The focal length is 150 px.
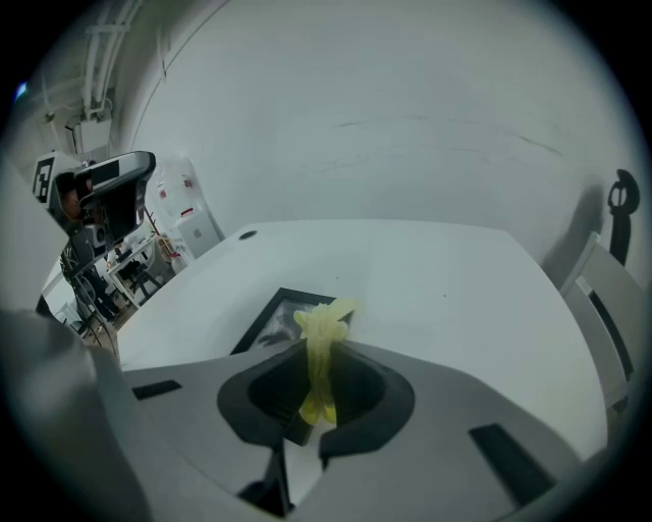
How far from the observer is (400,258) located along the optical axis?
26.7 centimetres

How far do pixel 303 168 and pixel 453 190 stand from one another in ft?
2.155

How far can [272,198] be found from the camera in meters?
0.802

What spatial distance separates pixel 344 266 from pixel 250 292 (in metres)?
0.178

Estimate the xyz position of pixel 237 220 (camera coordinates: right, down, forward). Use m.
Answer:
(-0.618, -0.292, 1.004)

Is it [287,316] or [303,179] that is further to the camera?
[303,179]

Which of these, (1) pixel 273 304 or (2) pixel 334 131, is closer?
(1) pixel 273 304

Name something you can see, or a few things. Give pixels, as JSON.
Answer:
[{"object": "yellow cloth", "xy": [321, 356]}]

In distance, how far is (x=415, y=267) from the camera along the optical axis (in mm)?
241

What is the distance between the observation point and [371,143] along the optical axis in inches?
19.61

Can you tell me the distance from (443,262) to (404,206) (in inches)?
17.56

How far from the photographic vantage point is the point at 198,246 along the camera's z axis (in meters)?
1.017

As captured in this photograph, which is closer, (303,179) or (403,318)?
(403,318)

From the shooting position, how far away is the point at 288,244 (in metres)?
0.390

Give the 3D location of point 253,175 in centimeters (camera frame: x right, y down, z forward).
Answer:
(-39.7, -48.0, 75.6)

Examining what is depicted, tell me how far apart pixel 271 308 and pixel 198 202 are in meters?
1.358

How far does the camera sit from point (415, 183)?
523mm

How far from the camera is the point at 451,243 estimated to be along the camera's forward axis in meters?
0.277
